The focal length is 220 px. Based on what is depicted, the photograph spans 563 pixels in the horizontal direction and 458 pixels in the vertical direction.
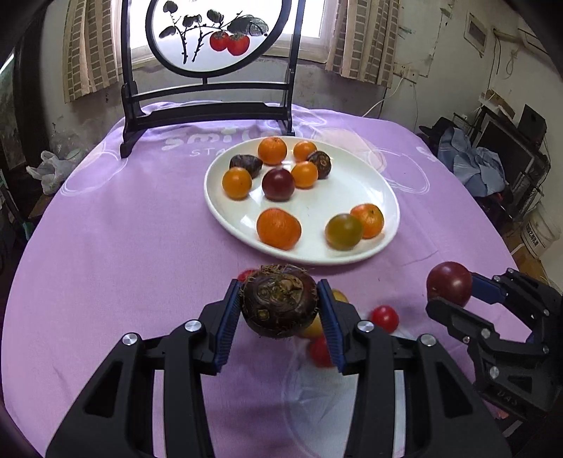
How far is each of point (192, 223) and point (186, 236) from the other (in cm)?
1.9

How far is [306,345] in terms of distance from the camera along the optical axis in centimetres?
16.8

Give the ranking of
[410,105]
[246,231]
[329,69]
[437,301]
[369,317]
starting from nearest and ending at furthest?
[437,301], [369,317], [246,231], [329,69], [410,105]

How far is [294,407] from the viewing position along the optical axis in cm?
13.1

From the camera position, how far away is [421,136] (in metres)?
1.043

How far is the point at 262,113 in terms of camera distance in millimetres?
403

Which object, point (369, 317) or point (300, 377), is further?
point (369, 317)

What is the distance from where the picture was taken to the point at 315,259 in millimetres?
184

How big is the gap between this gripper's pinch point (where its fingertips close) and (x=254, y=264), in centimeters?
8.9

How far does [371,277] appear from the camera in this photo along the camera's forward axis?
0.720 ft

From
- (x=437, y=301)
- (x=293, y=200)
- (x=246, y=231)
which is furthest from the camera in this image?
(x=293, y=200)

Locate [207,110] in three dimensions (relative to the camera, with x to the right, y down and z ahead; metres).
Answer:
(-0.147, -0.252, 0.381)

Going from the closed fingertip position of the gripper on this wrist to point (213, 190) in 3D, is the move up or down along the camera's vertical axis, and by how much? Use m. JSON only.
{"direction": "up", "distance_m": 0.084}

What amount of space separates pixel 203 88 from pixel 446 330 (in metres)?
0.550

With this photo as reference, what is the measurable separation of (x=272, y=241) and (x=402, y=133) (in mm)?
565

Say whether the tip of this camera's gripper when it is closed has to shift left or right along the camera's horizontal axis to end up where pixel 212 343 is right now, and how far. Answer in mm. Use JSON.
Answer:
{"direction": "left", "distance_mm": 25}

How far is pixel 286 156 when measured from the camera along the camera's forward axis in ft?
1.110

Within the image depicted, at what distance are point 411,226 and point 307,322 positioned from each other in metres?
0.263

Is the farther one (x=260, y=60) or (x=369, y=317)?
(x=260, y=60)

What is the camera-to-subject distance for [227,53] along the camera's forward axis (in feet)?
0.936

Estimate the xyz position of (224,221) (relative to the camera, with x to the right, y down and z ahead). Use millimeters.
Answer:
(-51, -11, 202)

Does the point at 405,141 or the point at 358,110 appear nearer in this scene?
the point at 405,141

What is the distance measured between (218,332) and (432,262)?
0.947 feet

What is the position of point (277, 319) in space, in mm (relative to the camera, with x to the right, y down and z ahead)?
(0, 42, 100)

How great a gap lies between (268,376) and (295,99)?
1115 millimetres

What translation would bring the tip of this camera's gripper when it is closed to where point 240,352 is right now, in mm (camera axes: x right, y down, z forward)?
(-31, 65, 28)

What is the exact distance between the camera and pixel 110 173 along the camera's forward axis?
28.7cm
